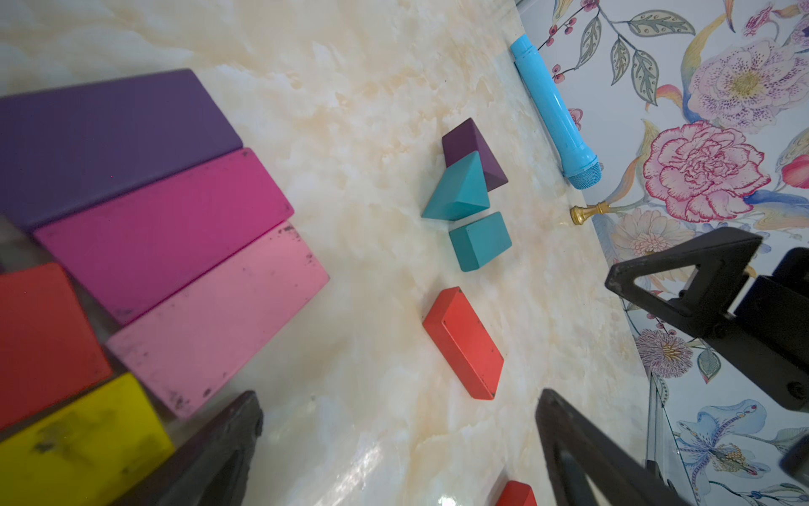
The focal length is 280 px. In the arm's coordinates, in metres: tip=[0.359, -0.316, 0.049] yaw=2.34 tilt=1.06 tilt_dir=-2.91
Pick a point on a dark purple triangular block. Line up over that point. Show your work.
Dark purple triangular block: at (464, 141)
Where the gripper would land: (340, 399)
Gap right in the picture ≈ 0.078 m
Gap up in the picture ≈ 0.158 m
Picture right, in the arm's axes = (cos(yaw), sin(yaw)) = (cos(2.34), sin(2.34)) = (-0.696, 0.718)
Picture up, in the arm's axes = (-sin(yaw), cos(yaw)) = (-0.718, -0.696)
Move = gap right * picture right + gap up * picture up = 0.078 * (-0.696, 0.718) + 0.158 * (-0.718, -0.696) = (-0.168, -0.054) m
New position = tip + move = (0.359, -0.316) + (-0.168, -0.054) = (0.191, -0.370) m
Length of the move = sqrt((-0.168)^2 + (-0.054)^2) = 0.176 m
Already lined up (within 0.02 m)? 0.176 >= 0.02, so no
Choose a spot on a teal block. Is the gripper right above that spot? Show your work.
Teal block: at (481, 239)
Where the gripper would land: (340, 399)
Gap right in the picture ≈ 0.100 m
Gap up in the picture ≈ 0.091 m
Picture right, in the arm's axes = (cos(yaw), sin(yaw)) = (cos(2.34), sin(2.34)) = (-0.696, 0.718)
Picture up, in the arm's axes = (-sin(yaw), cos(yaw)) = (-0.718, -0.696)
Move = gap right * picture right + gap up * picture up = 0.100 * (-0.696, 0.718) + 0.091 * (-0.718, -0.696) = (-0.135, 0.008) m
New position = tip + move = (0.359, -0.316) + (-0.135, 0.008) = (0.224, -0.308) m
Length of the move = sqrt((-0.135)^2 + 0.008^2) = 0.135 m
Lined up (within 0.02 m)? 0.135 >= 0.02, so no
